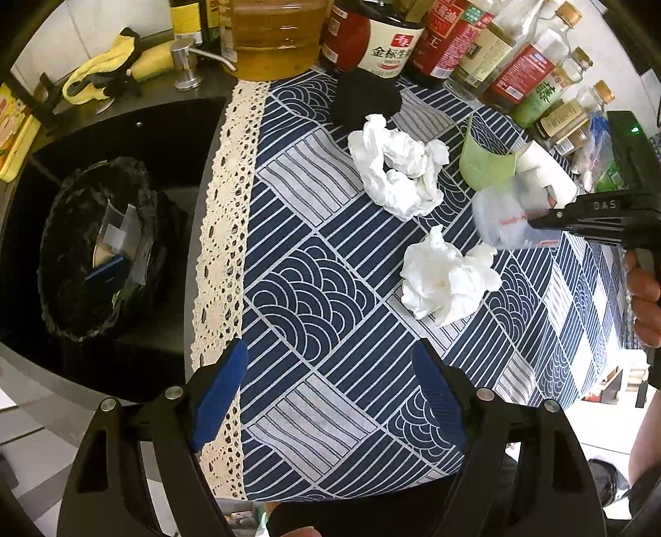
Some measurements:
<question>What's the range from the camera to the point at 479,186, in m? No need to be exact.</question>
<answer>Estimated at 0.22 metres.</answer>
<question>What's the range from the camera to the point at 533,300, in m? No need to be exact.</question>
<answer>Estimated at 0.23 metres.</answer>
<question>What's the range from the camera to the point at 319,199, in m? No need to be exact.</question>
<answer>Estimated at 0.20 metres.</answer>
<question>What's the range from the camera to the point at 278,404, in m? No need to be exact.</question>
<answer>Estimated at 0.17 metres.</answer>
